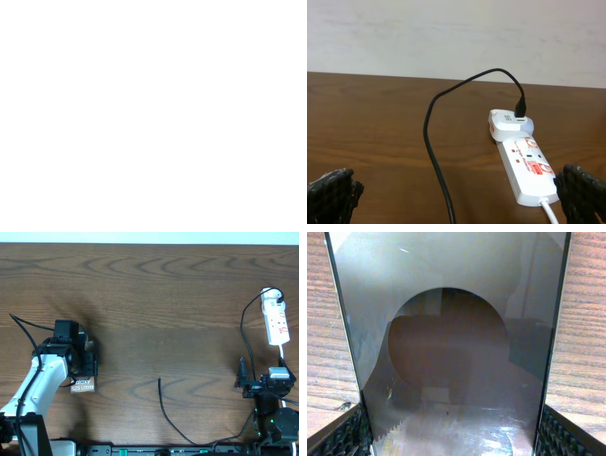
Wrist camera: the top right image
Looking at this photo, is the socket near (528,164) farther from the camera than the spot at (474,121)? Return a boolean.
false
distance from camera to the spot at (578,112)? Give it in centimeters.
50.8 cm
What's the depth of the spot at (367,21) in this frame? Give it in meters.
0.523 m
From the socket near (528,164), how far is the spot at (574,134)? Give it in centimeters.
17.9 cm
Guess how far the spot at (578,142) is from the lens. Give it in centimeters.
40.6 cm
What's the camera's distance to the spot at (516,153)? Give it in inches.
12.9 in
